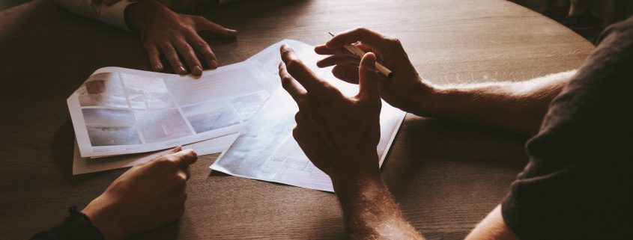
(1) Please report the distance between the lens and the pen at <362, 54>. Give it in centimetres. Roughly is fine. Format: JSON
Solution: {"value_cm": 91}
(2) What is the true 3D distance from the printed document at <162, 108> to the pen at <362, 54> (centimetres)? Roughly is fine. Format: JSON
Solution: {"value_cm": 28}
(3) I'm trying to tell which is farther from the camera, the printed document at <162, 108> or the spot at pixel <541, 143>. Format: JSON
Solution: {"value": "printed document at <162, 108>"}
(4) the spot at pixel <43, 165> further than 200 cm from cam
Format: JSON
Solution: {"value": false}
